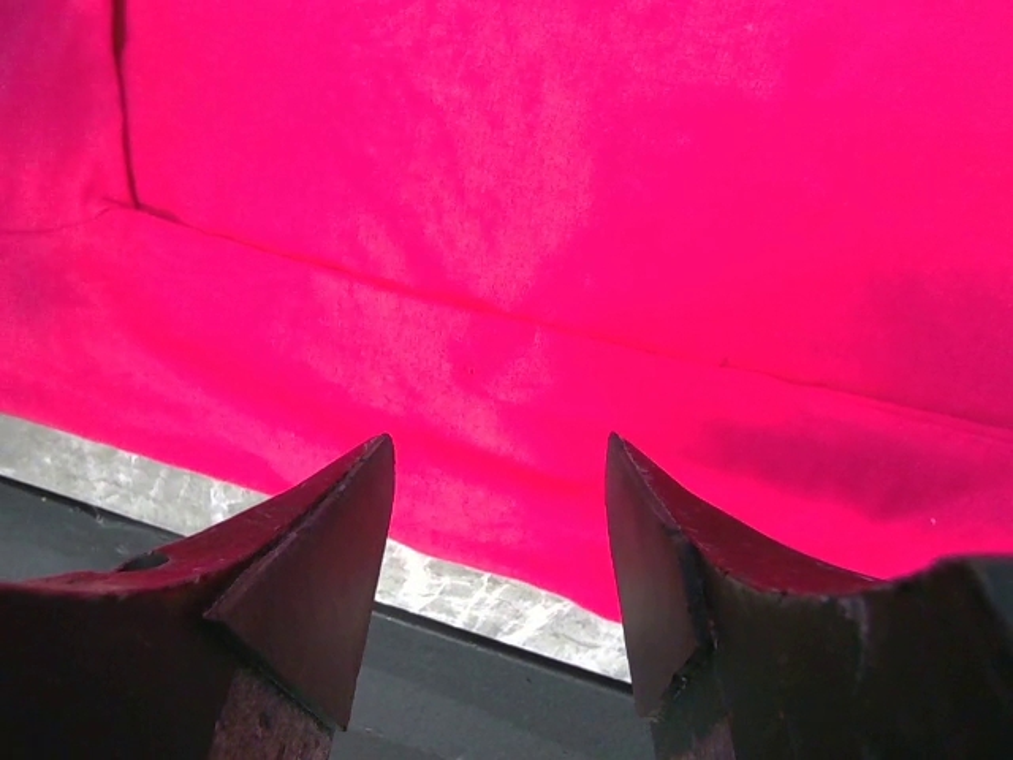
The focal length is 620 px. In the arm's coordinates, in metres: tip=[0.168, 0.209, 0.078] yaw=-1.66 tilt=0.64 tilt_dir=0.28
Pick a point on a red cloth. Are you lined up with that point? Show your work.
Red cloth: at (497, 233)
Going straight down, the gripper lands at: (556, 378)
Error right in the image ≈ -0.020 m
Error up in the image ≈ 0.047 m
Image right, in the arm's axes = (cos(yaw), sin(yaw)) = (cos(-1.66), sin(-1.66)) = (-0.089, -0.996)
Image up, in the arm's axes = (-sin(yaw), cos(yaw)) = (0.996, -0.089)
Move = error right × image right + error up × image up = -0.020 × (-0.089, -0.996) + 0.047 × (0.996, -0.089) = (0.049, 0.016) m
Target = tip + move = (0.168, 0.209) + (0.049, 0.016) = (0.217, 0.225) m
Length of the move = √(0.049² + 0.016²) = 0.052 m
Lined up (within 0.02 m)? 0.052 ≥ 0.02, so no
